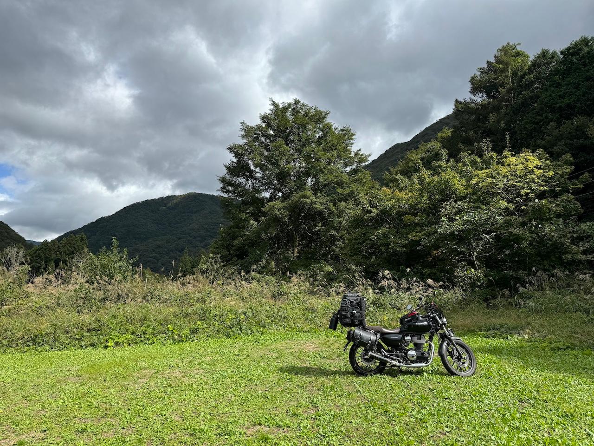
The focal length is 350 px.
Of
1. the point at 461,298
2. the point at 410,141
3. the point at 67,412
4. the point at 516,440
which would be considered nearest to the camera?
the point at 516,440

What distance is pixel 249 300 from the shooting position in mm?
10391

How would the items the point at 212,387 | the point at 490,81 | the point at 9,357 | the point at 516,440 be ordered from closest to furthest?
the point at 516,440 → the point at 212,387 → the point at 9,357 → the point at 490,81

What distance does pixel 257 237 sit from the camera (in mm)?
23125

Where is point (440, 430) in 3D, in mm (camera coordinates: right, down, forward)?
(1398, 2023, 3379)

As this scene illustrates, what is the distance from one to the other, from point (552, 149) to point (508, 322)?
1774 centimetres

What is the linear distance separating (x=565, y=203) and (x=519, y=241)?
335 cm

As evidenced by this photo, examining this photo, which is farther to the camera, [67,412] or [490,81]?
[490,81]

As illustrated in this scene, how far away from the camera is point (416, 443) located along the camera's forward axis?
3135 millimetres

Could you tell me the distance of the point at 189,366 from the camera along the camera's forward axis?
618 cm

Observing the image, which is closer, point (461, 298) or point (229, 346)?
point (229, 346)

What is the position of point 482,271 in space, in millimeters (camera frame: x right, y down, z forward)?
(6526, 1707, 12180)

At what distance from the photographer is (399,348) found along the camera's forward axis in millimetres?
5359

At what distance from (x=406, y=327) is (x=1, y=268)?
1200 centimetres

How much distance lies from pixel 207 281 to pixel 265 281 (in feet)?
7.78

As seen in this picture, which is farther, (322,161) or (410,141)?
(410,141)

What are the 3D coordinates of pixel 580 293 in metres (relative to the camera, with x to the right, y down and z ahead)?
(8.00, 1.99, 9.75)

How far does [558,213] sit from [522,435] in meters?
13.4

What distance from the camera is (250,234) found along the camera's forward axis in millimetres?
22719

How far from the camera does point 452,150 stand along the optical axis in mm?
32344

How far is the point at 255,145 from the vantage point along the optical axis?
23.8m

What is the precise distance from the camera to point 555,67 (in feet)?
83.9

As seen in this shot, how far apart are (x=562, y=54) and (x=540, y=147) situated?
8.39m
